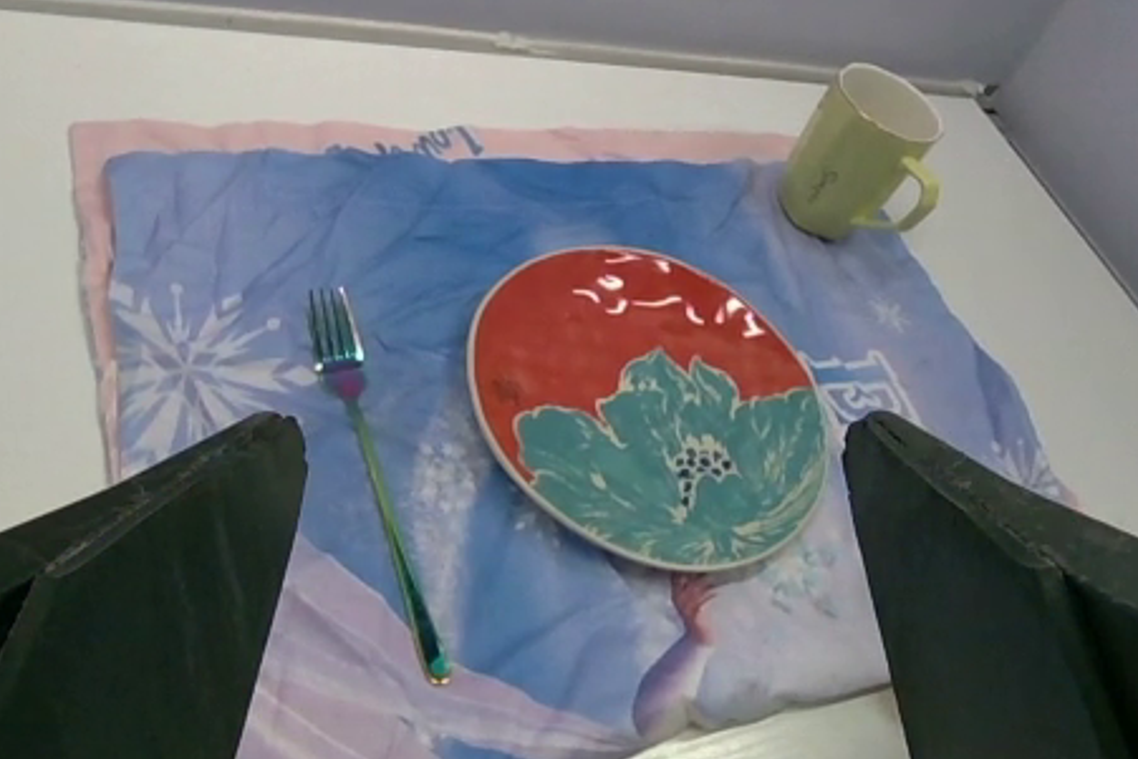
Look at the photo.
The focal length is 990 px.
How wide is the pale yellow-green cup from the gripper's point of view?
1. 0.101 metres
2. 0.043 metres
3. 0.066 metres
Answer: 1. 0.101 metres
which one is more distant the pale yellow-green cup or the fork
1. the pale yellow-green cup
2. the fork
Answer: 1. the pale yellow-green cup
